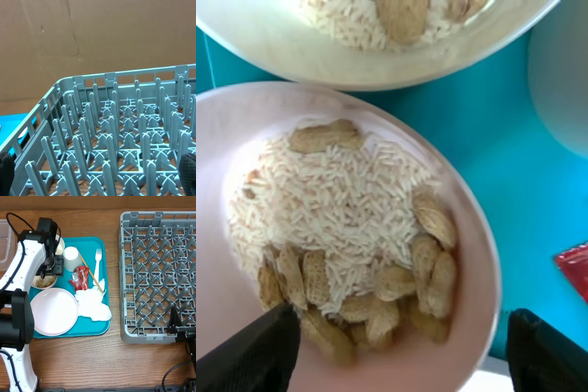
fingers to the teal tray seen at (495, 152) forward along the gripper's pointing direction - 0.056 m
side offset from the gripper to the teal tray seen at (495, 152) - 0.035 m right
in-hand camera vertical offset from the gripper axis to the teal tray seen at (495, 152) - 0.029 m up
